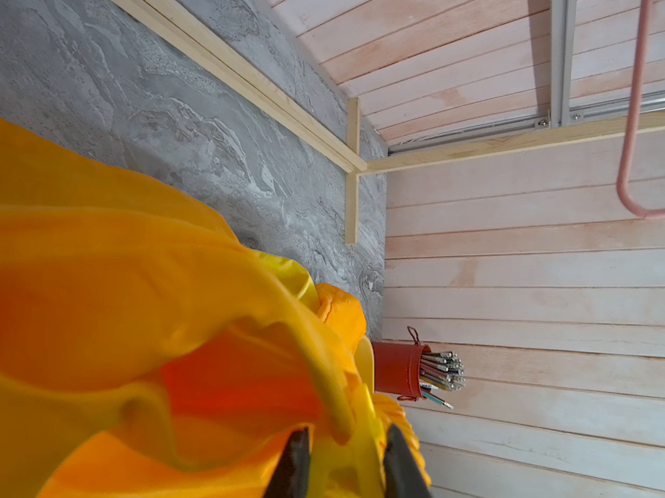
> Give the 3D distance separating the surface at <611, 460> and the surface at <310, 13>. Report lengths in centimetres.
About 87.7 cm.
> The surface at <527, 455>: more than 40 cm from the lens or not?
Yep.
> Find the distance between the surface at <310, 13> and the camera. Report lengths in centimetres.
About 54.5 cm.
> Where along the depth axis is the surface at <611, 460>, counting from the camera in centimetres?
About 64.3 cm.
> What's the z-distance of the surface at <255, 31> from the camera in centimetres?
About 47.9 cm.
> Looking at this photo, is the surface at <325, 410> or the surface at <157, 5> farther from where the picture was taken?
The surface at <157, 5>.
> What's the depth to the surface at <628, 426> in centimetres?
About 63.7 cm.
